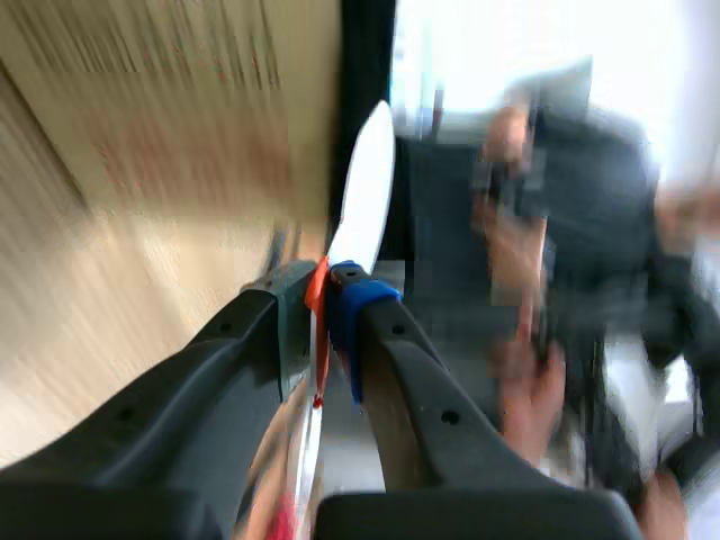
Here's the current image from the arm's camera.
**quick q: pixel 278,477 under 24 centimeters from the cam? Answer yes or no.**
no

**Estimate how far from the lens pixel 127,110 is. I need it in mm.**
roughly 135 millimeters

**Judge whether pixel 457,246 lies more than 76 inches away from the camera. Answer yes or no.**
no

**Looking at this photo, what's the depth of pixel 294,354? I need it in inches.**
roughly 4.4 inches

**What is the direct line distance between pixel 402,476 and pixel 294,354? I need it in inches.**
roughly 1.9 inches

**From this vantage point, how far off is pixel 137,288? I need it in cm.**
roughly 21.5 centimeters

